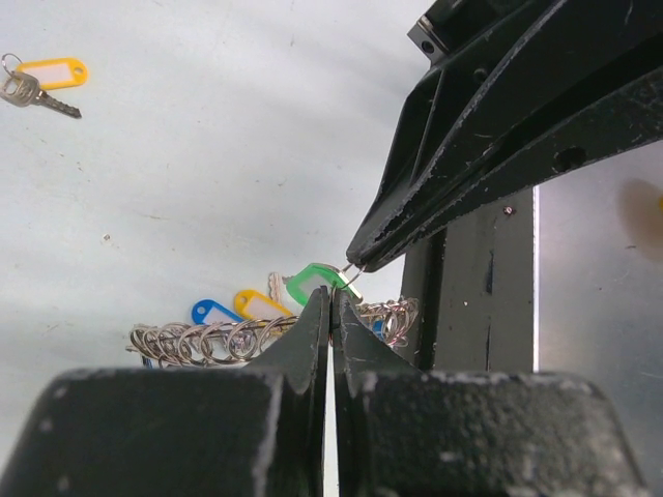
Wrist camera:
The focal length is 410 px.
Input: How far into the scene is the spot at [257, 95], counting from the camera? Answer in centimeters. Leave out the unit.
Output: 38.5
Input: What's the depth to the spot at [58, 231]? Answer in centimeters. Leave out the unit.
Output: 28.7
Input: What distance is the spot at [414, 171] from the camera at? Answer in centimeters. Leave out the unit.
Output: 14.6
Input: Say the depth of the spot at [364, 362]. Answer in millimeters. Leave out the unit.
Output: 83
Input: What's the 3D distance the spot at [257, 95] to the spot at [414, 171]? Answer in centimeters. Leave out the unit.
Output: 28.6
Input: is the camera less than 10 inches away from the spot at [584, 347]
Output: no
